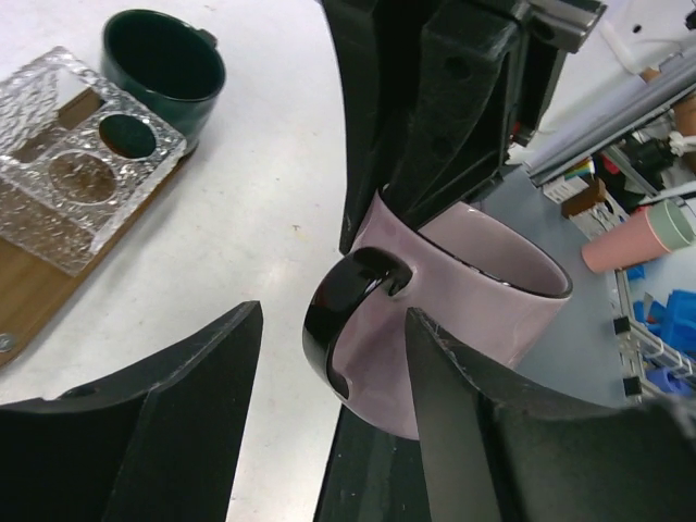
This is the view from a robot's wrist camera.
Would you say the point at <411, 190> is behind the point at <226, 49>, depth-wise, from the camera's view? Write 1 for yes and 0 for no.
0

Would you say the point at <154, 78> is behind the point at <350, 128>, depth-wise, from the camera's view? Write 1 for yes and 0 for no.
1

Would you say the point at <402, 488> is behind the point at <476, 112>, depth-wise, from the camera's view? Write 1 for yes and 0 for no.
1

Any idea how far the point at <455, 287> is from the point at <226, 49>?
0.501 m.

